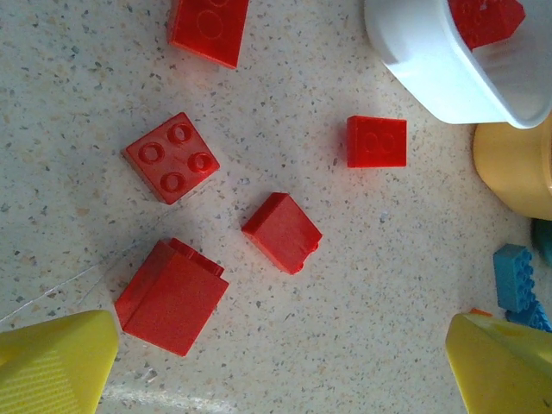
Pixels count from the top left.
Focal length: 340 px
<question>how long the blue brick at x=512, y=259 in real life</question>
<answer>2.8 inches</answer>
<question>For a two-finger grasp, how wide is the blue brick at x=512, y=259?</question>
<answer>1.4 inches</answer>
<question>Before I do anything, I need to know how wide the red lego at x=171, y=159 is.</question>
<answer>1.3 inches</answer>
<question>Can you tell how far the blue brick at x=512, y=259 is from the camera?</question>
<answer>13.1 inches</answer>
<question>How far is the red lego at x=171, y=159 from me, looking through this camera?</question>
<answer>6.0 inches</answer>
